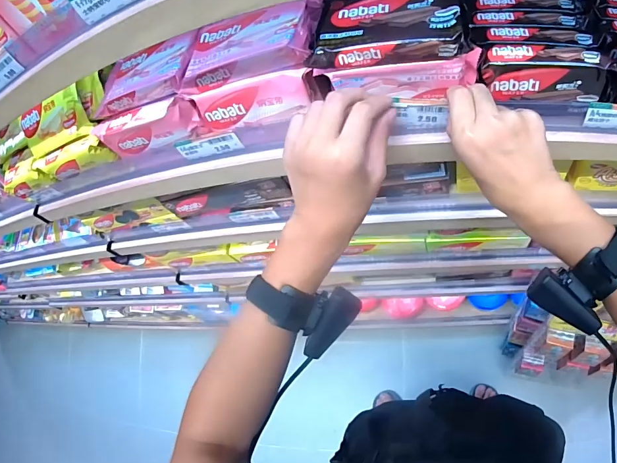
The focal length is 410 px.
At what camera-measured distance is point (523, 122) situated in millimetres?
273

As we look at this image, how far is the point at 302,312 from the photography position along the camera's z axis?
1.153 feet

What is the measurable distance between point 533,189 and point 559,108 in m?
0.123

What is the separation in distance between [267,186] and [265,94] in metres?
0.194

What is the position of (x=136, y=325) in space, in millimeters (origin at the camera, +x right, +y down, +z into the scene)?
(-814, 391, 1717)

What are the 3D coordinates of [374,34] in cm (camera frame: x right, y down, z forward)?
(4.5, -16.4, 30.5)

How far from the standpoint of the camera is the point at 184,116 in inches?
15.84

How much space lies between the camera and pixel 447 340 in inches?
51.51

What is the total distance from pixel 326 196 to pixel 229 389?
17.7 centimetres

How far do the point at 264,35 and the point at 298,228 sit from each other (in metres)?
0.184

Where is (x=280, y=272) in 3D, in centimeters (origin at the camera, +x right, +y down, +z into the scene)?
(-2.4, 3.4, 34.6)

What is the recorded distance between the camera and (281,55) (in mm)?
335

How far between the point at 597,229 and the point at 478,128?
12.0 centimetres

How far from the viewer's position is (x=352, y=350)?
128.8cm

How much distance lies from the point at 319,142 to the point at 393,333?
1.126 metres

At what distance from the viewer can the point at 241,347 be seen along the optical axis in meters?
0.331

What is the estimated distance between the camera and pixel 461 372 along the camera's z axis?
127.6 cm

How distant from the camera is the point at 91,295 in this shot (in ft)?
4.363
